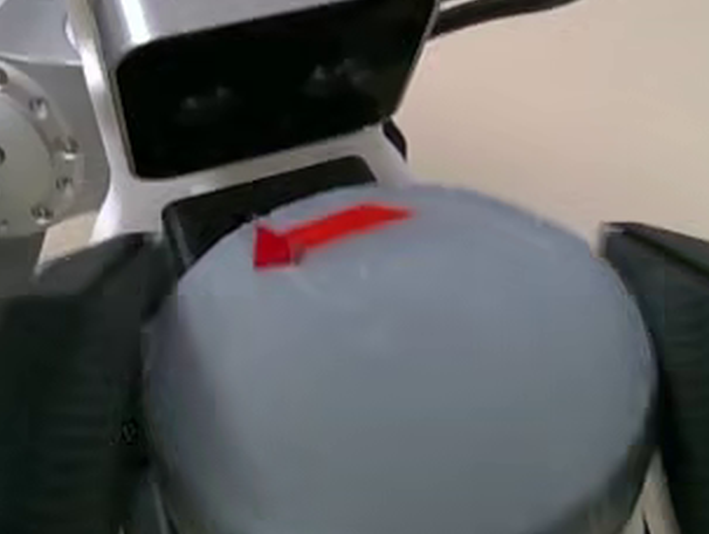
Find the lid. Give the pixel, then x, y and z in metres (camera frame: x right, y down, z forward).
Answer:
[398,385], at (0.004, 0.010, 0.079)

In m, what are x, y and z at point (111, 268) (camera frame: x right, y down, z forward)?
(-0.025, 0.000, 0.093)

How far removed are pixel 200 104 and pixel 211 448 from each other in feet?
0.167

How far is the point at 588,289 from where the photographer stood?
8.6 cm

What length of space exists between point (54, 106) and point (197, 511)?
140 mm

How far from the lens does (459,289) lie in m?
0.085

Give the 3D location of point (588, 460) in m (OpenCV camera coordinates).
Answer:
(0.018, 0.015, 0.076)

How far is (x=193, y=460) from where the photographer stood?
0.080 meters

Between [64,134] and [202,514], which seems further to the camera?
[64,134]

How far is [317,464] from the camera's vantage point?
75mm

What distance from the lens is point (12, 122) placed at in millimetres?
196

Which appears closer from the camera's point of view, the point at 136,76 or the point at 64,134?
the point at 136,76

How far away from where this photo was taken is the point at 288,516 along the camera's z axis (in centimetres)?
7.4

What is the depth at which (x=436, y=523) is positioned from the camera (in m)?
0.072

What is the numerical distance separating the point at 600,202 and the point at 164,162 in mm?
292

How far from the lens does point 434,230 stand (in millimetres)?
91

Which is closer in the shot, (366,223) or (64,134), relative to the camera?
(366,223)

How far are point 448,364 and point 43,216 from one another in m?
0.159
